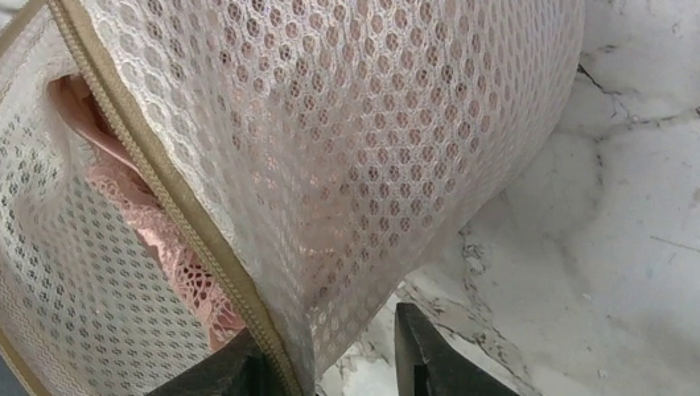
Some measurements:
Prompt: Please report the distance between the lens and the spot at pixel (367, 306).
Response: Somewhere near 5.3 in.

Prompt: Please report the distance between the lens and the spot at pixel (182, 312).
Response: Somewhere near 7.6 in.

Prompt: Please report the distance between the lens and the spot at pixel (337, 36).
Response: Somewhere near 4.6 in.

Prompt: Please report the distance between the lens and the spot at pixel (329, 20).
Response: Somewhere near 4.5 in.

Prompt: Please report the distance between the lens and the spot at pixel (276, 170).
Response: Somewhere near 4.5 in.

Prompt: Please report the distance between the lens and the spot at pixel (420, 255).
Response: Somewhere near 5.5 in.

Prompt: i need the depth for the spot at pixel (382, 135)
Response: 4.9 in, roughly.

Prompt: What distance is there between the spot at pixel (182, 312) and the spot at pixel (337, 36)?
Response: Roughly 4.6 in.

